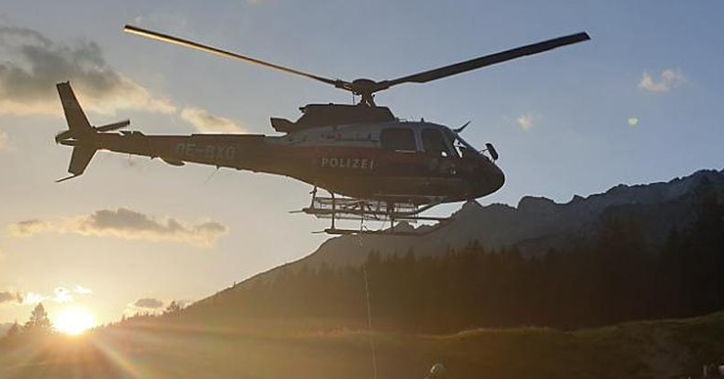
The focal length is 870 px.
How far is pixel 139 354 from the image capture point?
70.7 m

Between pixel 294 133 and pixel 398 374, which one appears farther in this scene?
pixel 398 374

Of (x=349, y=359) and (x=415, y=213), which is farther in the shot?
(x=349, y=359)

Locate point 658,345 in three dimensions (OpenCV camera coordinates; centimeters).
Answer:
(2435, 1283, 7188)

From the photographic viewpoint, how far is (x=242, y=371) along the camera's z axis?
217 feet

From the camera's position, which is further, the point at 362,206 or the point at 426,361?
the point at 426,361

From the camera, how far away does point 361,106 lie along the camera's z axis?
3279 cm

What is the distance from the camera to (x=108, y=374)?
62427 millimetres

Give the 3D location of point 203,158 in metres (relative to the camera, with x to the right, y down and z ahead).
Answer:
(-6.09, -1.19, 33.54)

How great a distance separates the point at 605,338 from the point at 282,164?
5081 centimetres

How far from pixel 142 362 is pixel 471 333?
2975 centimetres

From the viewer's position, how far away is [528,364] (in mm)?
71221

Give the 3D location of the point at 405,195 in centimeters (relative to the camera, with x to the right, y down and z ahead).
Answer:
(159, 23, 3175)

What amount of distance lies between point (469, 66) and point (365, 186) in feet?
19.5

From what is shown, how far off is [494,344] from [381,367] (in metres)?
10.2

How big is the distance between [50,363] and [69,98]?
126 feet

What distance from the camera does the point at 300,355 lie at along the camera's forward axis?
75.2 metres

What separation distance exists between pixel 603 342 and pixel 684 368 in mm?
9123

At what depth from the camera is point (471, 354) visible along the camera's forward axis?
74.5 metres

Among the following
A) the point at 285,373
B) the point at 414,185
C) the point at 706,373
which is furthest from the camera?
the point at 285,373

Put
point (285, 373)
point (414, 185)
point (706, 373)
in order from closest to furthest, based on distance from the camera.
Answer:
point (706, 373)
point (414, 185)
point (285, 373)

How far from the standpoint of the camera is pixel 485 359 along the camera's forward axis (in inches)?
2864

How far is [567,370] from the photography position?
69210 mm
